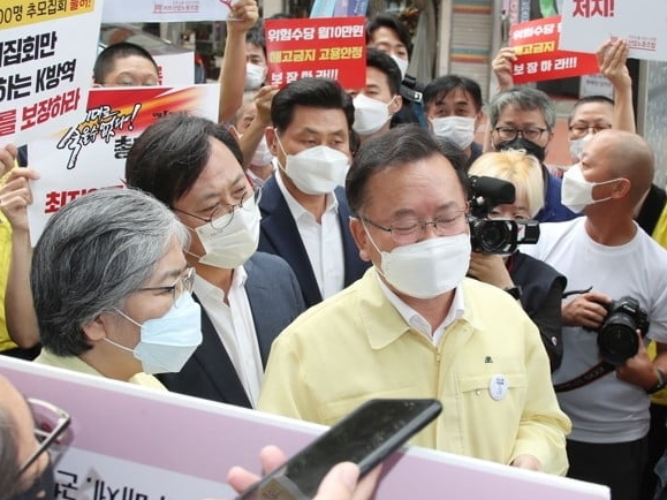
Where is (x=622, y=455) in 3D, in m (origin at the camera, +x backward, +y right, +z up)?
(-3.20, 1.05, -0.75)

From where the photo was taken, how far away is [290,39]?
483 centimetres

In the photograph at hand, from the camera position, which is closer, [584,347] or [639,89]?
[584,347]

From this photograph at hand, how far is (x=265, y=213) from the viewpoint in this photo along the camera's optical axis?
11.8 ft

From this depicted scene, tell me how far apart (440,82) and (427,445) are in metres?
3.87

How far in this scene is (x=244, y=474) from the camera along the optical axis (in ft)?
4.29

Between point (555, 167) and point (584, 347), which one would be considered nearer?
point (584, 347)

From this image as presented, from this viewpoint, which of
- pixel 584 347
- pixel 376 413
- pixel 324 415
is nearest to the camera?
pixel 376 413

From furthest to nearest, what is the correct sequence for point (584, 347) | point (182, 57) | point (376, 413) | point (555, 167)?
point (555, 167)
point (182, 57)
point (584, 347)
point (376, 413)

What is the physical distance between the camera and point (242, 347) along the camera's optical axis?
2.68 meters

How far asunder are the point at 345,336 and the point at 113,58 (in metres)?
2.91

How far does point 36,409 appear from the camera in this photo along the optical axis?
4.70ft

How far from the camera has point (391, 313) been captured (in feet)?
7.10

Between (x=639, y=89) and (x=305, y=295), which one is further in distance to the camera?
(x=639, y=89)

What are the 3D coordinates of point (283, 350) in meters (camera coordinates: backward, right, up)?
(-2.13, -0.12, -0.24)

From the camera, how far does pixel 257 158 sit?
195 inches

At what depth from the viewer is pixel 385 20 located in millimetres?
6527

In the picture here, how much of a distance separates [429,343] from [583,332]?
1.23m

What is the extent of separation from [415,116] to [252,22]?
1.38 metres

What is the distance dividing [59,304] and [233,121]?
294 cm

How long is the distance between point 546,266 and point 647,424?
76 cm

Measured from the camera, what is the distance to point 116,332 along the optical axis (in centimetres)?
221

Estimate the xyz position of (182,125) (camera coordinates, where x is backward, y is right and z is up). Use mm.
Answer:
(-2816, -466, 388)
